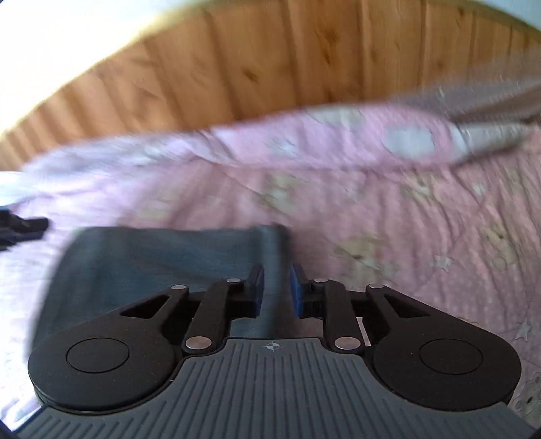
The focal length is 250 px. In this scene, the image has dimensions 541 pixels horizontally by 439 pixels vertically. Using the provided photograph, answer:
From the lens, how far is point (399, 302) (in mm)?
79

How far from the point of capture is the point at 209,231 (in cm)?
26.3

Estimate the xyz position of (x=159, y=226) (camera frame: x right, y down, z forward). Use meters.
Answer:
(-0.147, 0.003, 0.292)

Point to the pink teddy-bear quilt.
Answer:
[405,209]

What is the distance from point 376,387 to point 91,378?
65 mm

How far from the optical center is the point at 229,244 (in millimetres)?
247

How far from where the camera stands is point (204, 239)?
256 millimetres

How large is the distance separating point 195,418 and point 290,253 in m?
0.200

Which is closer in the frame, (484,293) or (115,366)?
(115,366)

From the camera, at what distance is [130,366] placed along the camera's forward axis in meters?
0.045

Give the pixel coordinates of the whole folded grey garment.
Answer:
[152,263]

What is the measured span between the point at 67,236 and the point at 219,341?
0.448m

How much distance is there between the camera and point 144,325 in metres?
0.062

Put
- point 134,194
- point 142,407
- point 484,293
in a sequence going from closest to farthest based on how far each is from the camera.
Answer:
point 142,407, point 484,293, point 134,194

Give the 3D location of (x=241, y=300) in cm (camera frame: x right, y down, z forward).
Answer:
(-1.3, 2.9, 9.1)

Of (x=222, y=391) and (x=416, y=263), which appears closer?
(x=222, y=391)

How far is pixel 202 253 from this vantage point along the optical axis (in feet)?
0.807

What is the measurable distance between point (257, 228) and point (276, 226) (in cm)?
1.9

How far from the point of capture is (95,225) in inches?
12.81
